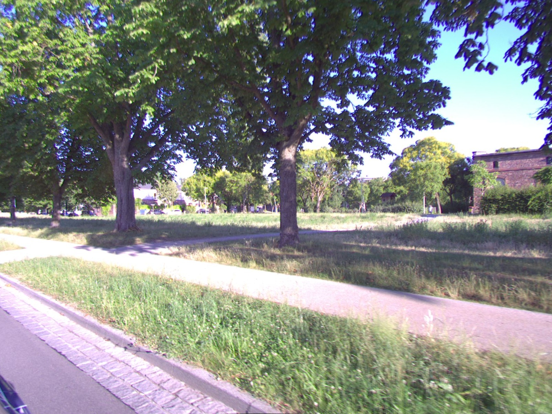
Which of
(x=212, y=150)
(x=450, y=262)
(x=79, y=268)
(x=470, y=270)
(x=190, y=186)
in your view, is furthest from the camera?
(x=190, y=186)

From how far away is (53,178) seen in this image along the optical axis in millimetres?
20502

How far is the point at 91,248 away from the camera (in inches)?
552

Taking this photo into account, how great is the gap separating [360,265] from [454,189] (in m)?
45.3

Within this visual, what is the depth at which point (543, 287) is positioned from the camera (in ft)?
17.6

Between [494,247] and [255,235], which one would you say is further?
[255,235]

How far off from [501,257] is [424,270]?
3036 millimetres

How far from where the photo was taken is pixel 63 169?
70.6 feet

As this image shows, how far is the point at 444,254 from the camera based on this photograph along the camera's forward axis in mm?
9369

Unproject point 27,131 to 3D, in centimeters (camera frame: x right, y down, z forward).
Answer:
(-1503, -444, 2031)

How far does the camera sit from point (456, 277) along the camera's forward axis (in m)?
6.30

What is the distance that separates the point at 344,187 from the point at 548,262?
1744 inches

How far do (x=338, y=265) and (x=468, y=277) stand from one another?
8.40ft

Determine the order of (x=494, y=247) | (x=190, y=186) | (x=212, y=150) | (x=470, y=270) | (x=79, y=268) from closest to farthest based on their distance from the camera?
(x=470, y=270)
(x=79, y=268)
(x=494, y=247)
(x=212, y=150)
(x=190, y=186)

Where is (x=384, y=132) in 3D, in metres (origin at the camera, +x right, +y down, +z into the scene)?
(3.21, -2.16, 10.34)

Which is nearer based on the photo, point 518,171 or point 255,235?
point 255,235

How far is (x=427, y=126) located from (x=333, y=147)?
4184mm

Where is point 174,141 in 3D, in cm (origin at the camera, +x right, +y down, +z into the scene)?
(-530, -329, 1782)

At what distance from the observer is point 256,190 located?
190ft

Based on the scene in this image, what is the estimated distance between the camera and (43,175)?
20.3m

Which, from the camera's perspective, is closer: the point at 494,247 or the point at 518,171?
the point at 494,247

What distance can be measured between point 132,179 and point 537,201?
2664cm

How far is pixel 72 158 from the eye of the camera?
74.4ft
